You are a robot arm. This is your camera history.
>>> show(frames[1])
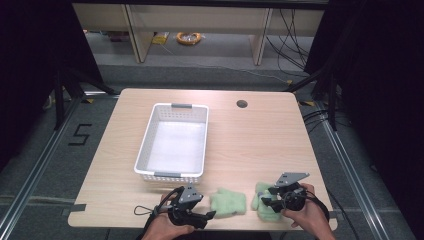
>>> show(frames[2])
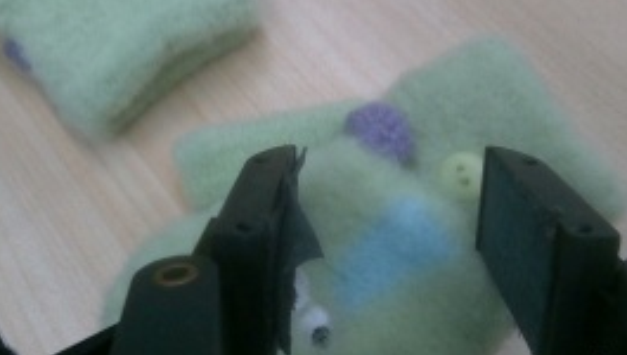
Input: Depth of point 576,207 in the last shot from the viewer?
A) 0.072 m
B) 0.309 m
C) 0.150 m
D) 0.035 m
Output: A)
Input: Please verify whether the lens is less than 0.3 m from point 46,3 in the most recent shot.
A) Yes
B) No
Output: A)
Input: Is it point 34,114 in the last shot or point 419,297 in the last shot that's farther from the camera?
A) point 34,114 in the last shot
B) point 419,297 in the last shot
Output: A)
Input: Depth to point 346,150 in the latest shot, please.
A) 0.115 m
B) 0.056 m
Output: A)
